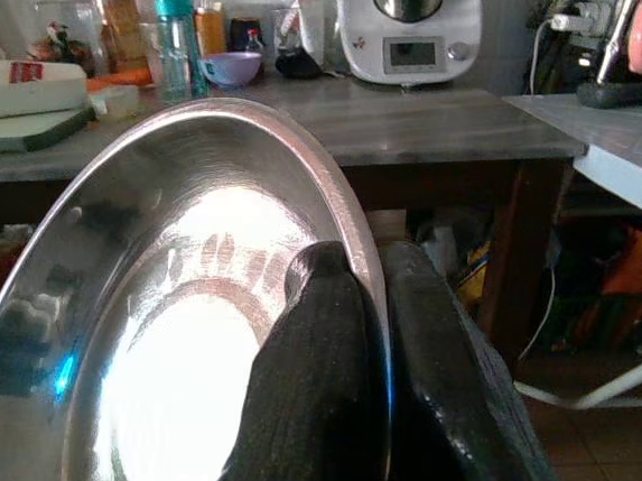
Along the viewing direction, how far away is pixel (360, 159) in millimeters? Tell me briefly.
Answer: Roughly 536 millimeters from the viewpoint.
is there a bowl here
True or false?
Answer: true
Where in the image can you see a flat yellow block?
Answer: I don't see the flat yellow block anywhere in the frame.
